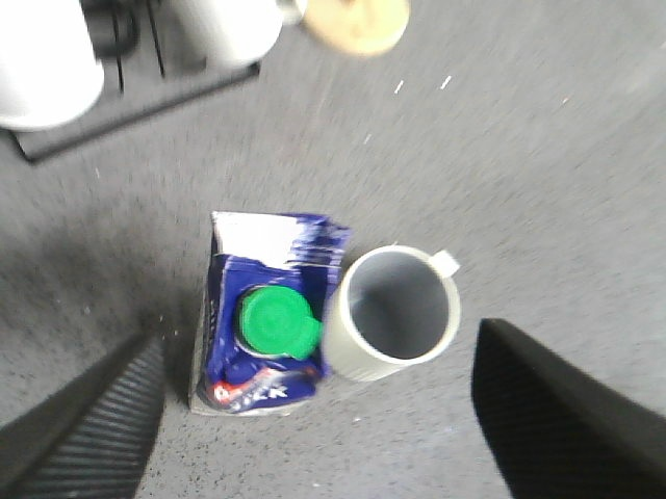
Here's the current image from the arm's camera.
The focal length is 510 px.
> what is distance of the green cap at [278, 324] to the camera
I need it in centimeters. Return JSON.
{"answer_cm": 22.8}
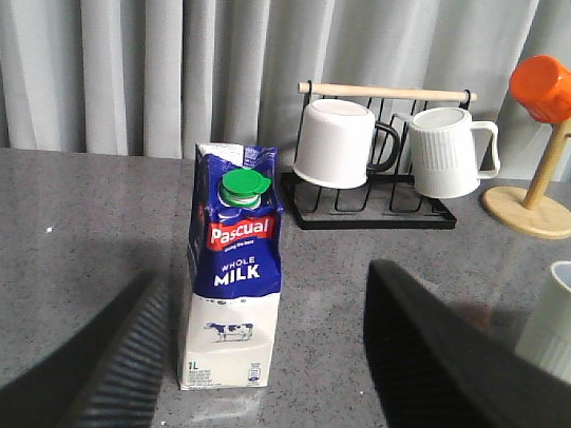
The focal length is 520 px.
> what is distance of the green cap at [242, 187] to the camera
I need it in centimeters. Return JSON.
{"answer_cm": 37.0}
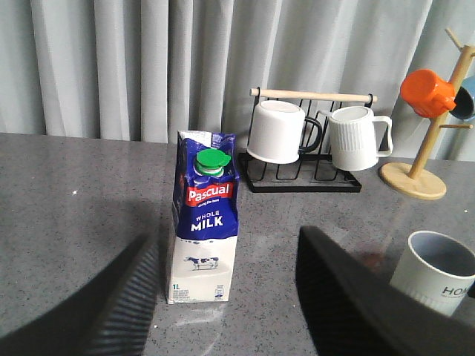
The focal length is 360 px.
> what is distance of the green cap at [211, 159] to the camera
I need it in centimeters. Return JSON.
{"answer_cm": 37.0}
